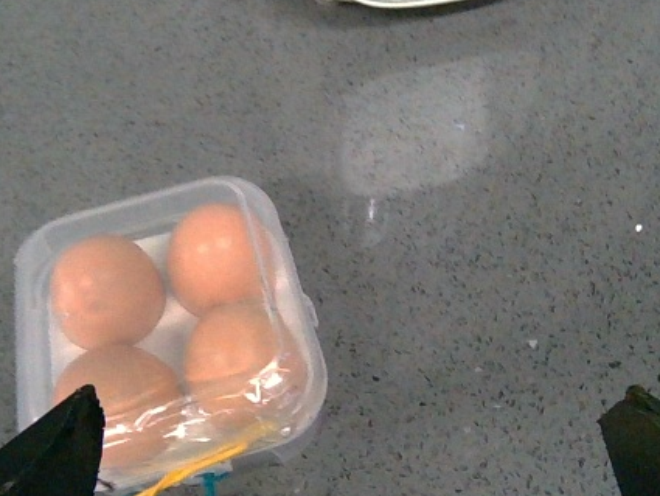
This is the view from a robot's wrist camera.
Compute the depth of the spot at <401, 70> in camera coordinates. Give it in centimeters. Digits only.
35.8

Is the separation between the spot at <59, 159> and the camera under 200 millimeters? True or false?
False.

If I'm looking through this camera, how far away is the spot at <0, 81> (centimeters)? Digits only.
35.8

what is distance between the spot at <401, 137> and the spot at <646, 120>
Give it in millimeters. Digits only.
129

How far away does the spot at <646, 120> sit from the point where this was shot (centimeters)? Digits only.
33.5

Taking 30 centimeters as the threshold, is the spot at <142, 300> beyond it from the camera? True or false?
False.

